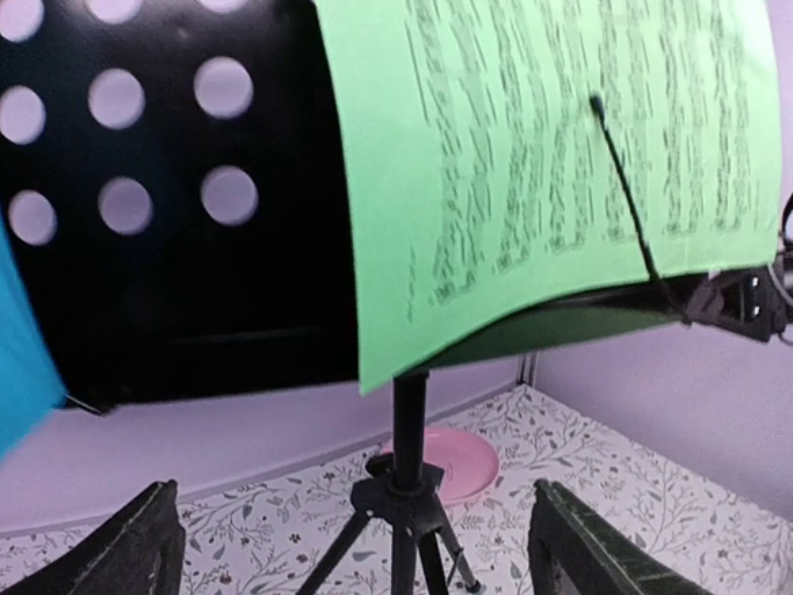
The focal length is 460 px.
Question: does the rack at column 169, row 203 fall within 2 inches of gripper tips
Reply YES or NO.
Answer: NO

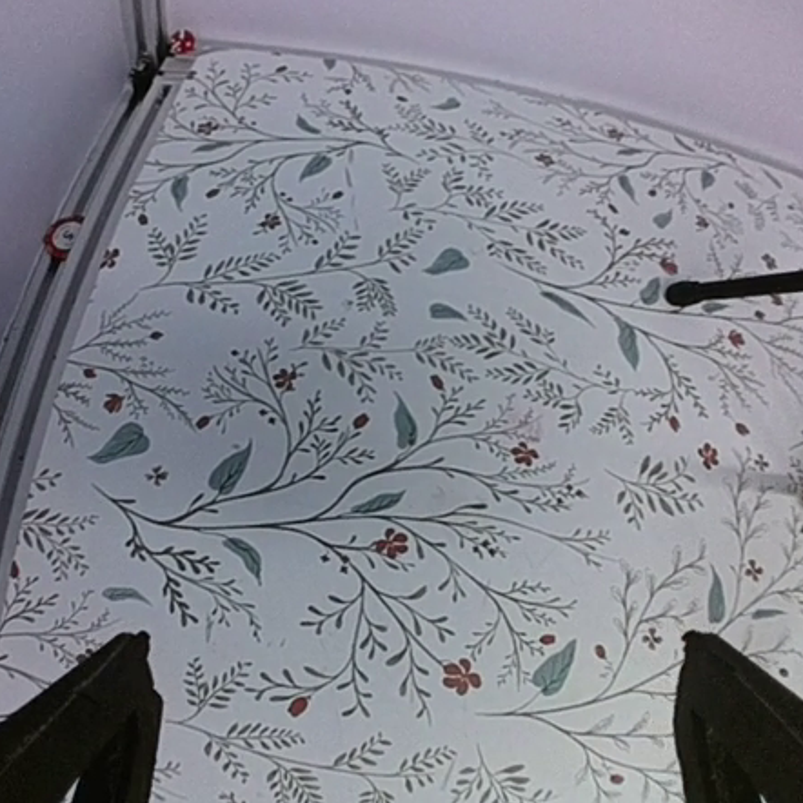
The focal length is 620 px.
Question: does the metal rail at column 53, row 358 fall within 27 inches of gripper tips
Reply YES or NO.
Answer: YES

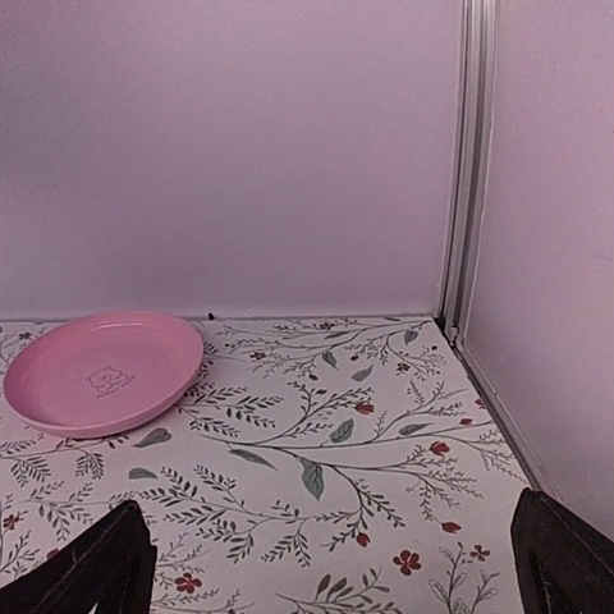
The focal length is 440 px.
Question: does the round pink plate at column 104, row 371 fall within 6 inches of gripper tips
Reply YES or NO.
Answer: NO

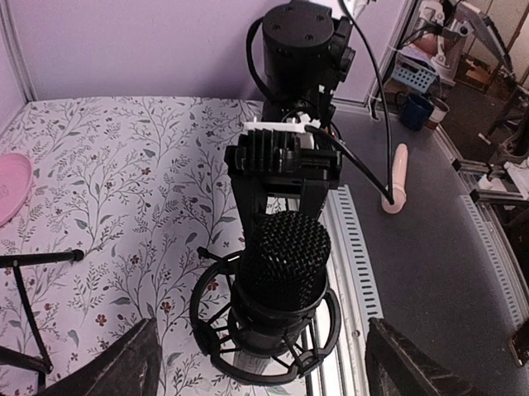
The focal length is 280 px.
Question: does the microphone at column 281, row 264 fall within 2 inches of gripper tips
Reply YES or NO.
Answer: YES

